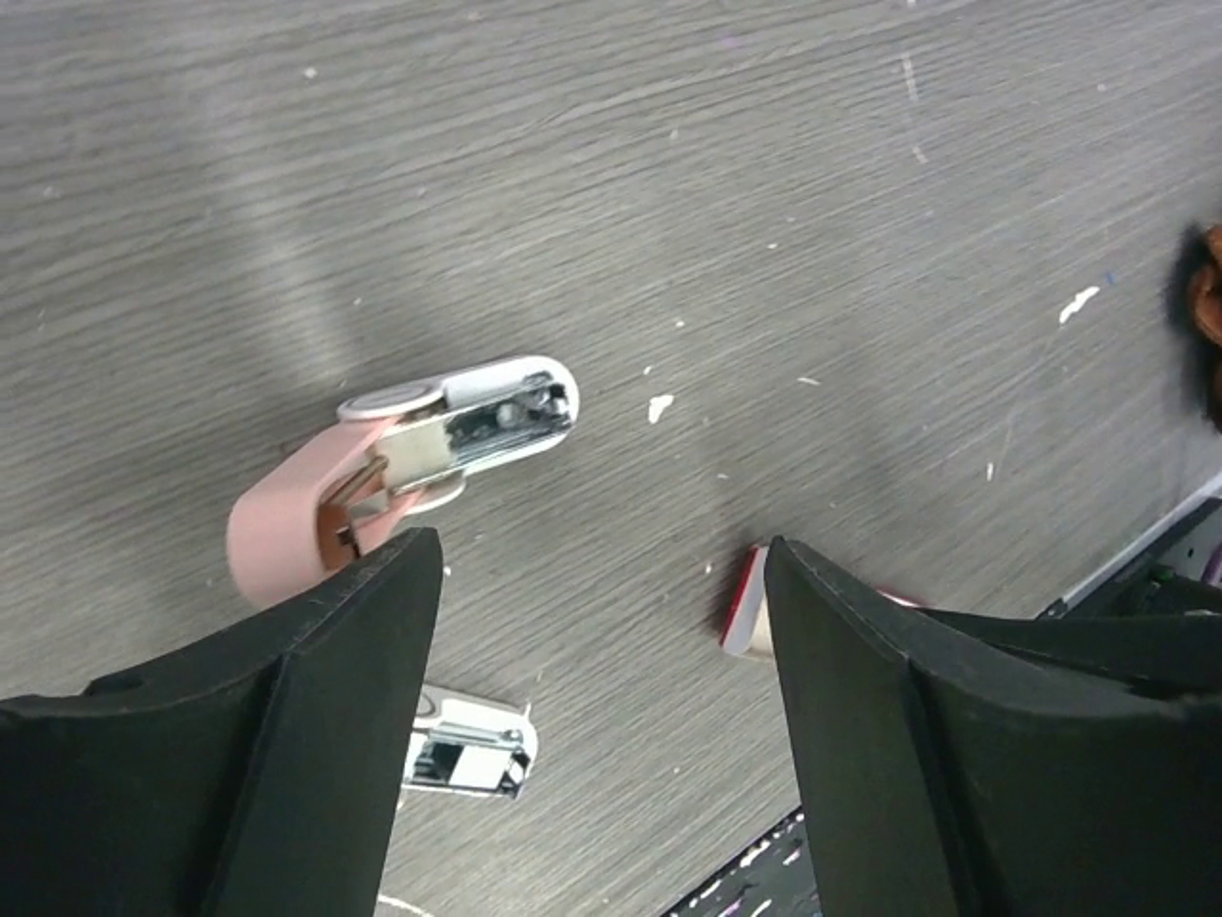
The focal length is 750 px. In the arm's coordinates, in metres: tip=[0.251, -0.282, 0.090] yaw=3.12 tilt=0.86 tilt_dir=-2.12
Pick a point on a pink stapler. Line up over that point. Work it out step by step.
Pink stapler: pixel (405, 444)
Spot straight below the gripper: (469, 481)
Error right in the image ~ -0.023 m
Error up in the image ~ 0.015 m
Image right, in the arm's axes = (cos(yaw), sin(yaw)) = (cos(3.12), sin(3.12)) = (-1.000, 0.022)
Image up, in the arm's axes = (-sin(yaw), cos(yaw)) = (-0.022, -1.000)
Move = error right * image right + error up * image up = -0.023 * (-1.000, 0.022) + 0.015 * (-0.022, -1.000) = (0.023, -0.016) m
New position = tip + move = (0.251, -0.282) + (0.023, -0.016) = (0.274, -0.298) m
Distance to move = sqrt(0.023**2 + (-0.016)**2) = 0.028 m
Lined up before moving (within 0.02 m)? 0.028 >= 0.02, so no
